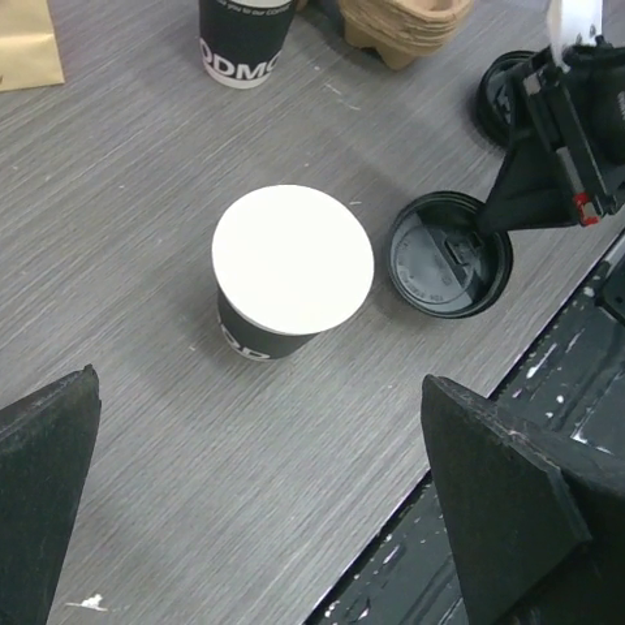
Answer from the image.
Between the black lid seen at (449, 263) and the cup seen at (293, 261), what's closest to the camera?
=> cup
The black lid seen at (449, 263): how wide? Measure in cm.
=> 8.8
